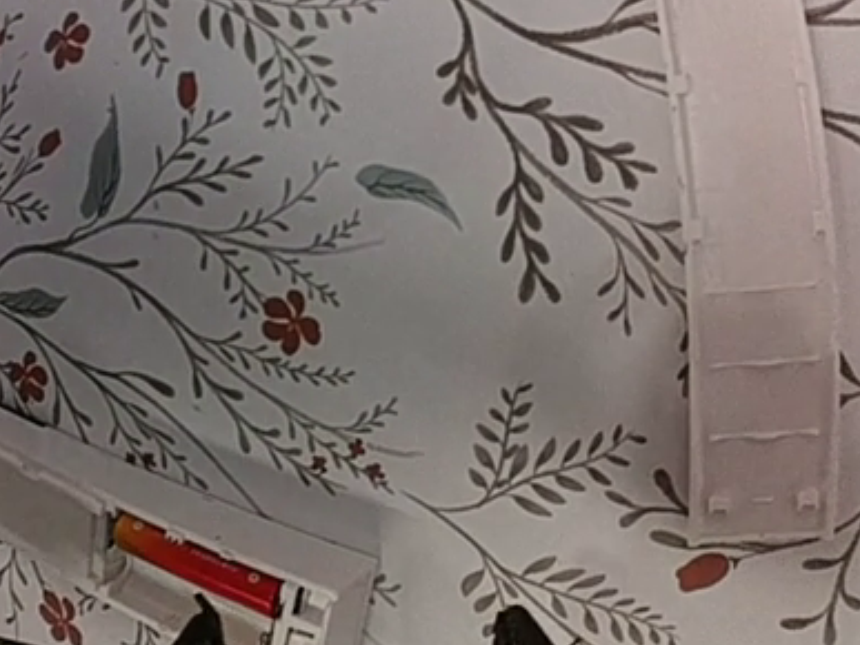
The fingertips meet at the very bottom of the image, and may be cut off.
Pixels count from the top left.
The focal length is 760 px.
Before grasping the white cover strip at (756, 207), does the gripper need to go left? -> Nope
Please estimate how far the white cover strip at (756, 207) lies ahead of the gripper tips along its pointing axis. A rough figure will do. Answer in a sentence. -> Depth-wise, along the approach, the white cover strip at (756, 207) lies in front of the fingers by 5 cm.
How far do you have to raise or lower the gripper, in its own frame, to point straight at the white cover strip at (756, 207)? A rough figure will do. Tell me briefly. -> Go 4 cm up.
